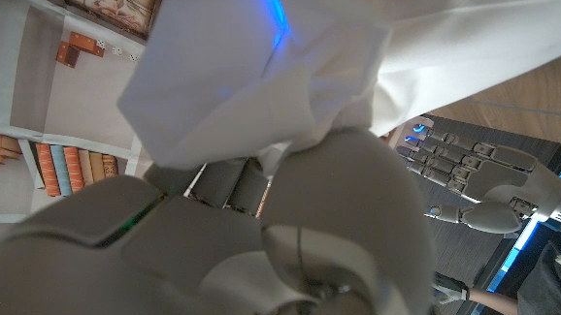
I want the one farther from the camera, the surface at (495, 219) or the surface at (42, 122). surface at (42, 122)
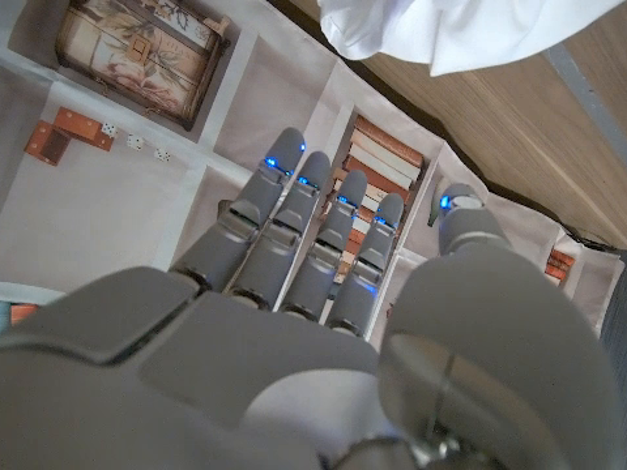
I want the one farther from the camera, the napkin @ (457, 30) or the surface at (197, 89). surface at (197, 89)
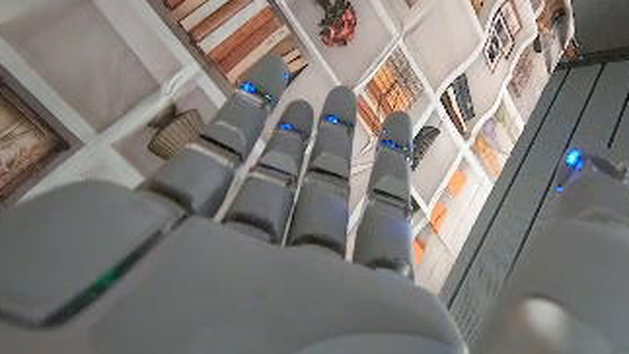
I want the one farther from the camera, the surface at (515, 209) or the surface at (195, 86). surface at (515, 209)
